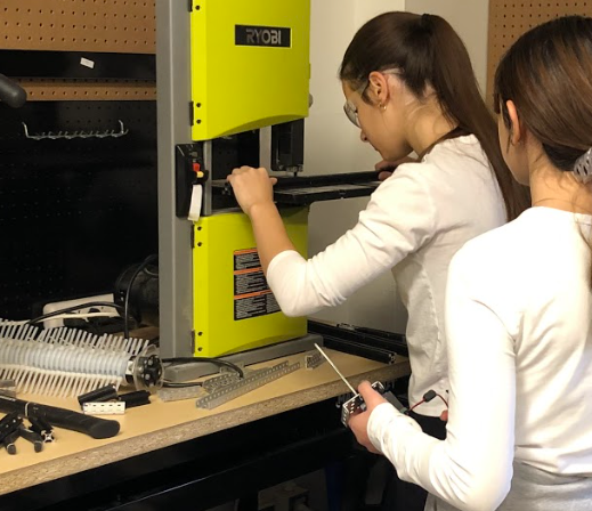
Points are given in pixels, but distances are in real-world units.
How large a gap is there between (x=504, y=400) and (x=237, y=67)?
906 mm

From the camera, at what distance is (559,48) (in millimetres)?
1361

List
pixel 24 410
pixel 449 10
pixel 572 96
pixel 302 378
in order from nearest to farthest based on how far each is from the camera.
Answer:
pixel 572 96 < pixel 24 410 < pixel 302 378 < pixel 449 10

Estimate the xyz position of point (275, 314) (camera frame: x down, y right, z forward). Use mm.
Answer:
(118, -40, 2064)

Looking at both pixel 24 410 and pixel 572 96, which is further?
pixel 24 410

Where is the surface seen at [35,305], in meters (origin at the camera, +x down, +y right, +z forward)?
(0.11, -0.56, 2.24)

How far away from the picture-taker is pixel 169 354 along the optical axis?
1932 millimetres

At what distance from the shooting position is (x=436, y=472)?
4.31 ft

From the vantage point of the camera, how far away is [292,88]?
2.03 meters

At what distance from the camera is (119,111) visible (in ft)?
7.61

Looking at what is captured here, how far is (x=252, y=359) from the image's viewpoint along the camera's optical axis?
2.03 metres

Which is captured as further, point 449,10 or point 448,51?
point 449,10

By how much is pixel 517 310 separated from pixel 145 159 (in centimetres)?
132

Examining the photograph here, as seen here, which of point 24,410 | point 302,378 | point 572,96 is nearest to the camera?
point 572,96

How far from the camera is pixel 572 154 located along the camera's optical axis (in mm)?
1337

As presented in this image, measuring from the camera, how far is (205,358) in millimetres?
1940

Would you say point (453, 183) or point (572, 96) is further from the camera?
point (453, 183)

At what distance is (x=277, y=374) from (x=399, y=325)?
3.06 feet

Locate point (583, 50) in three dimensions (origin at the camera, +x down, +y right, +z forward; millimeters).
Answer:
(-272, 382, 1361)

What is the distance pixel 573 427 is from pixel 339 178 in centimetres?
91

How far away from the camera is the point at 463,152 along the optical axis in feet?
5.91

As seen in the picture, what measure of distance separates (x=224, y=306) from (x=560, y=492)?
2.62 ft

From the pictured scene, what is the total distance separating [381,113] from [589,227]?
2.17 feet
